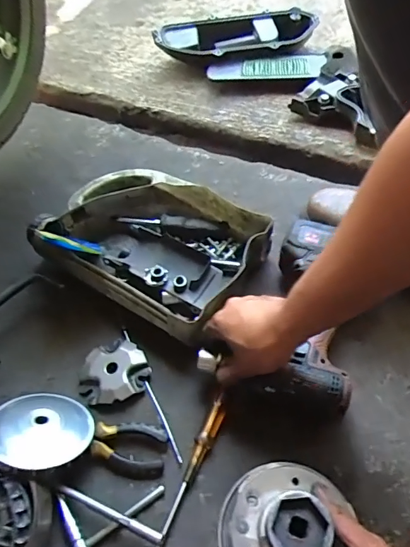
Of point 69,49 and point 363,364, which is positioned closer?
point 363,364

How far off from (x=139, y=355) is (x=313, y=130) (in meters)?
0.583

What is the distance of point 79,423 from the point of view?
51.3 centimetres

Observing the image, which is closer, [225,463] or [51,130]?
[225,463]

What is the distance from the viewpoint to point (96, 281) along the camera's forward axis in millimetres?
609

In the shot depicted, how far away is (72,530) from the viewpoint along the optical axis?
460 millimetres

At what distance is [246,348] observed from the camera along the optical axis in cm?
45.2

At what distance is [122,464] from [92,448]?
0.129 ft

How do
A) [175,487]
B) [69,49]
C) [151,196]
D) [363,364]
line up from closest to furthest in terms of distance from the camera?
[175,487]
[363,364]
[151,196]
[69,49]

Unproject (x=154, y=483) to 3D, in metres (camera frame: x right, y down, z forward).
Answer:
(-0.058, 0.238, 0.497)

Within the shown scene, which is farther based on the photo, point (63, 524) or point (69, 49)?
point (69, 49)

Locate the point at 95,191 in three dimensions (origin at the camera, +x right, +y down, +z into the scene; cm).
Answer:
(-17.5, -13.2, 70.2)

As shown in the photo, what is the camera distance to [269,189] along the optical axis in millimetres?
756

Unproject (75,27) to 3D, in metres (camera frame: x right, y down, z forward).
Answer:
(-0.358, -0.678, 1.208)

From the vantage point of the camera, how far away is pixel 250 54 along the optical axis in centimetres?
98.3

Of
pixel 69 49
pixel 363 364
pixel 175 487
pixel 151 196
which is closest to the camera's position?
pixel 175 487

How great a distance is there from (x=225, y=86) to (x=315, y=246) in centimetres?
54.3

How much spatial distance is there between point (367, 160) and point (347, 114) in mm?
111

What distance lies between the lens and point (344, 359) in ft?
1.821

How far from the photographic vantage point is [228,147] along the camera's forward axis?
945 millimetres

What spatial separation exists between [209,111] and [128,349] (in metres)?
0.596

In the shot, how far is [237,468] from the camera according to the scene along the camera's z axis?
0.500 meters

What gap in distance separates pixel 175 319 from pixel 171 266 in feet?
0.347
